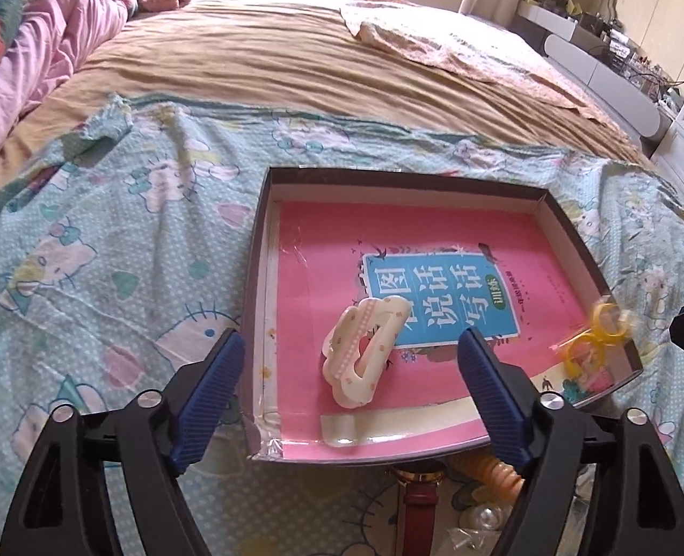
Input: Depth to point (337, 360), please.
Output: About 0.185m.
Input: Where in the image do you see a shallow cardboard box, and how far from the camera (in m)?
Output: (256, 283), 0.215m
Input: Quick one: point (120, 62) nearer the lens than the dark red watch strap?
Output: No.
